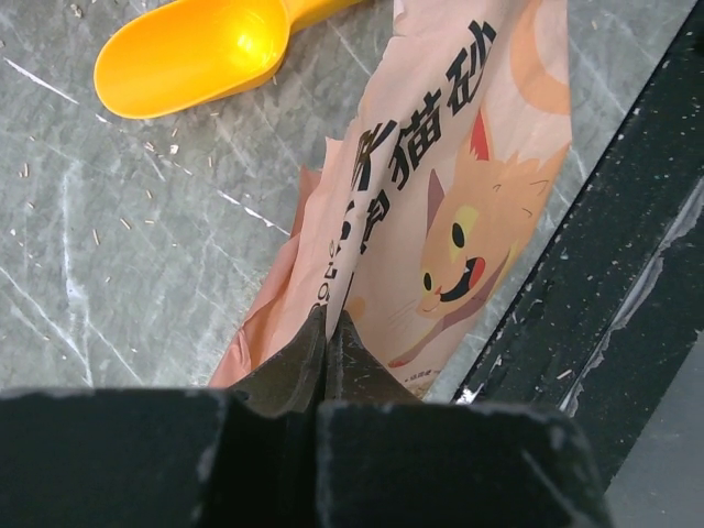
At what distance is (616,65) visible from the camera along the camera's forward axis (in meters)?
0.29

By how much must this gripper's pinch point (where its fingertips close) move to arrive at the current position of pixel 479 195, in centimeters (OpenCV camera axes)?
(6.4, -5.0, 4.5)

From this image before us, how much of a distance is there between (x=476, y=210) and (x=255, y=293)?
165 millimetres

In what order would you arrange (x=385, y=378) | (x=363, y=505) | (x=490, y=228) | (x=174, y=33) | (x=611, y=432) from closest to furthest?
(x=363, y=505) < (x=385, y=378) < (x=490, y=228) < (x=174, y=33) < (x=611, y=432)

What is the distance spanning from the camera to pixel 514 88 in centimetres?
18.1

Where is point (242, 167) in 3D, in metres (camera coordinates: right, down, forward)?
(-0.075, -0.069, 0.298)

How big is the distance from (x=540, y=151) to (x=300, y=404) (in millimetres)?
175

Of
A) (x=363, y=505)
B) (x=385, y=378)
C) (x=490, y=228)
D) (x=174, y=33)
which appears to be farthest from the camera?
(x=174, y=33)

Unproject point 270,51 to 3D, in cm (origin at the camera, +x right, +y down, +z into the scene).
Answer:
(-5.1, -13.8, 27.3)

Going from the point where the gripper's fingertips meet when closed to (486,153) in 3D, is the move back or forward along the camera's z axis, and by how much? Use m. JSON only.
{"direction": "forward", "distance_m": 0.039}

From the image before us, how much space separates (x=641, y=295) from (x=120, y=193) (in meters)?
0.36

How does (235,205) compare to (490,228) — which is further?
(235,205)

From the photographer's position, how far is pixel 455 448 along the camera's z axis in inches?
1.24

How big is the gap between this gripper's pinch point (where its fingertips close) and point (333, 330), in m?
0.03

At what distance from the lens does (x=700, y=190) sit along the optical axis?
289mm

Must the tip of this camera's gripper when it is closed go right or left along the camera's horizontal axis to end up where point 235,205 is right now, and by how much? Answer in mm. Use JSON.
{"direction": "left", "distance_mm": 73}

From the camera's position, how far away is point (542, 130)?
0.632ft

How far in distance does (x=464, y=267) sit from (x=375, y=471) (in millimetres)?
180

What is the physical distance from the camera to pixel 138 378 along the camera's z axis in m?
0.30

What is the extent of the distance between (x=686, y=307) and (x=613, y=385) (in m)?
0.07

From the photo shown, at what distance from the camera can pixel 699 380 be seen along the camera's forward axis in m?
0.29

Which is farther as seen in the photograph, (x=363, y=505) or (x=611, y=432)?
(x=611, y=432)

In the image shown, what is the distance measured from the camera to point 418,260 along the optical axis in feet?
0.58

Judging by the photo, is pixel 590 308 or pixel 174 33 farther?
pixel 590 308

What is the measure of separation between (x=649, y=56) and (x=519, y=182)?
18.8 cm

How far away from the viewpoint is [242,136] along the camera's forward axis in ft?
0.98

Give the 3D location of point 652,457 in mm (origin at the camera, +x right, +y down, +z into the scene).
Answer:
(205, 129, 289)
